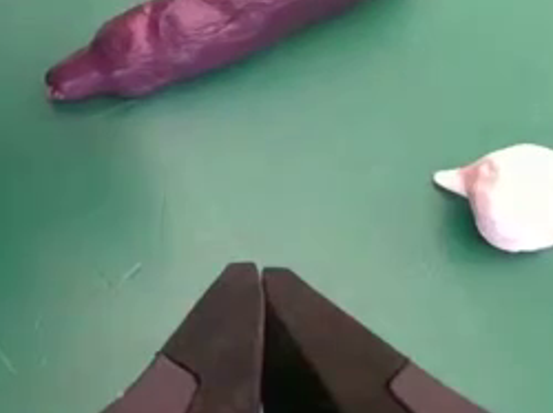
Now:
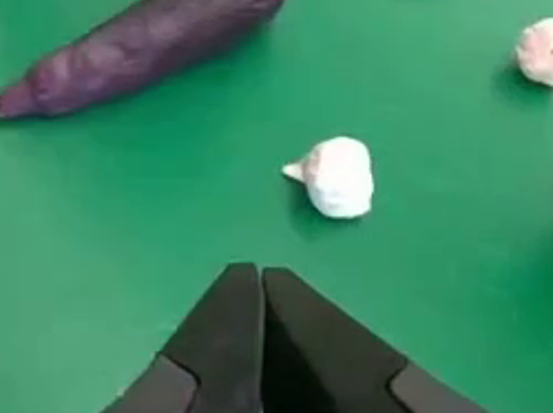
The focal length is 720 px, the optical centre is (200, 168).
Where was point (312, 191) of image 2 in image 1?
[482, 217]
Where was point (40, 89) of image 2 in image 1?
[113, 62]
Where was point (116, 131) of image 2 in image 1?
[211, 118]
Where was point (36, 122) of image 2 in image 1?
[107, 105]
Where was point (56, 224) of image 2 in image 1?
[133, 251]
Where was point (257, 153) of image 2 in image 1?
[399, 151]
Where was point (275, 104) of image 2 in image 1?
[423, 81]
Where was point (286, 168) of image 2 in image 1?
[439, 176]
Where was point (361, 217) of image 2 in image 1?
[546, 250]
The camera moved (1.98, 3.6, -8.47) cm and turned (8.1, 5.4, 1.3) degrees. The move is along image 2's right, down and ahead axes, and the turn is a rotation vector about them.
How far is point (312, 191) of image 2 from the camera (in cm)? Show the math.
Same point in image 1: (482, 217)
Lens distortion: small
With the camera's turn undone = (482, 217) rotated by (-8.1, -5.4, -1.3) degrees = (413, 312)
Shift in y = 312 − 191 = 121 px
Pixels from centre = 312 − 168 = 144 px
Depth = (focal length × move down − pixels from centre × move ahead) / shift = (720 × 3.6 − 144 × (-8.47)) / 121 = (2592 − (-1219.68)) / 121 = 3811.68 / 121 = 31.5 cm
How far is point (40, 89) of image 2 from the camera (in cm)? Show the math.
Same point in image 1: (113, 62)
Lens distortion: small
With the camera's turn undone = (113, 62) rotated by (-8.1, -5.4, -1.3) degrees = (43, 167)
Shift in y = 167 − 89 = 78 px
Pixels from centre = 167 − 168 = -1 px
Depth = (focal length × move down − pixels from centre × move ahead) / shift = (720 × 3.6 − (-1) × (-8.47)) / 78 = (2592 − 8.47) / 78 = 2583.53 / 78 = 33.1 cm
